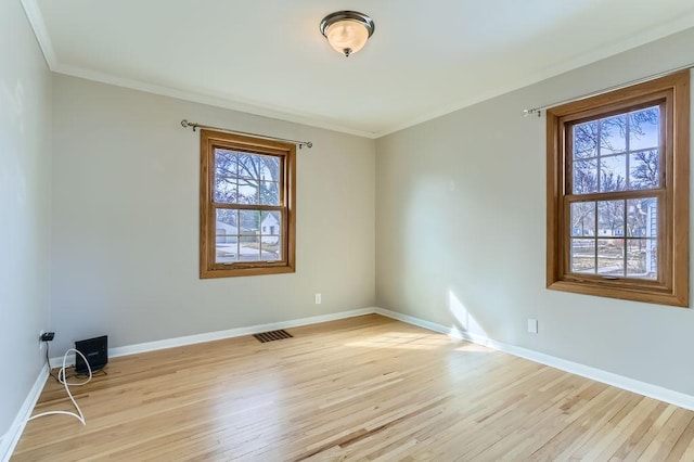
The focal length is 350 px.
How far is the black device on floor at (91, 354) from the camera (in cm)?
284.8
